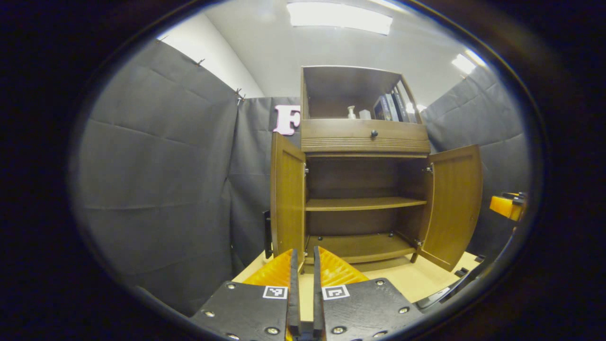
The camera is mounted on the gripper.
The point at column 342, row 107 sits 1007 millimetres from the camera.
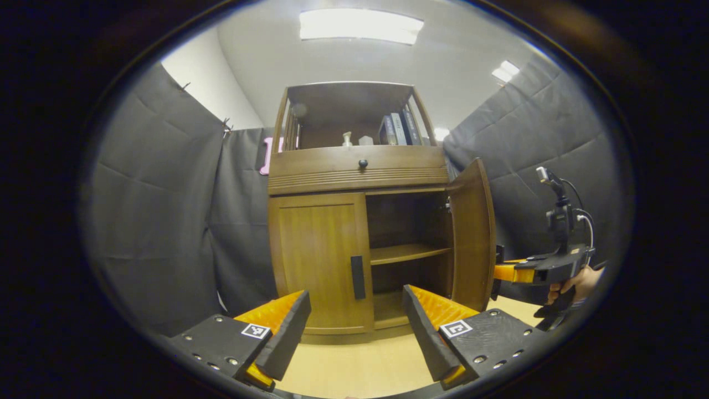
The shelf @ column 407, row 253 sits 550 millimetres from the camera.
